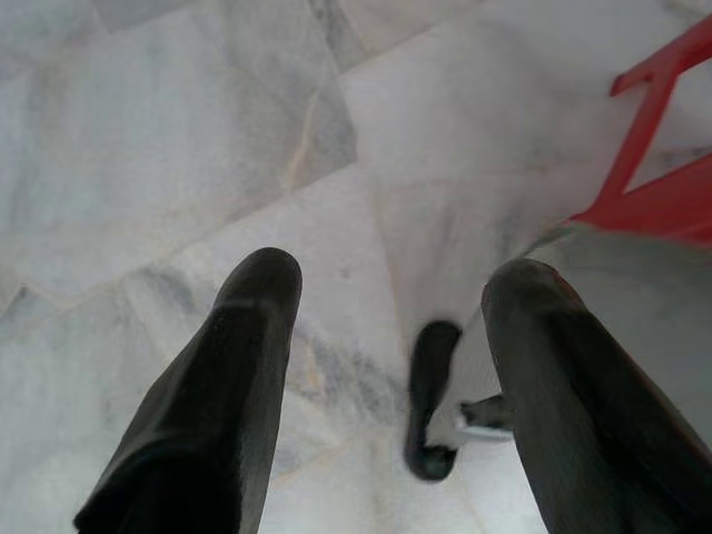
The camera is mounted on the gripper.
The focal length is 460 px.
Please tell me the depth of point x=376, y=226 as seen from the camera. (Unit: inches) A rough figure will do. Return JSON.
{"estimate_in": 24}
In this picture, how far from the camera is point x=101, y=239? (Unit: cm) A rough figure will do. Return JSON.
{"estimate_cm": 62}
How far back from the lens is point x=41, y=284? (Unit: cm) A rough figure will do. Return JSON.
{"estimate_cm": 61}
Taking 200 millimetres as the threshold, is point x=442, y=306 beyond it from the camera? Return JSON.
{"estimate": true}
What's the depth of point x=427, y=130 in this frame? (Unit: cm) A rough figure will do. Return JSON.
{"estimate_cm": 64}
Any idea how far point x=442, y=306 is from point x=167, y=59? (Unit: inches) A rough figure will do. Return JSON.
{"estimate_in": 21}
